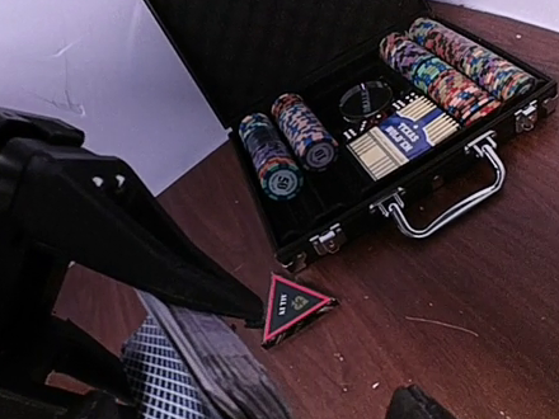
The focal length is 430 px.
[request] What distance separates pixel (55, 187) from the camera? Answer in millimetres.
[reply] 99
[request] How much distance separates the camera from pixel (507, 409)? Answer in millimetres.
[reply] 225
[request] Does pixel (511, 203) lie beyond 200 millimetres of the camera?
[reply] Yep.
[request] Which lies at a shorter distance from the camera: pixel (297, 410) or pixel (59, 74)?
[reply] pixel (297, 410)
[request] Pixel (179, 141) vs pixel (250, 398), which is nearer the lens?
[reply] pixel (250, 398)
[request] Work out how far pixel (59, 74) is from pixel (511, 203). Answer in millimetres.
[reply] 516
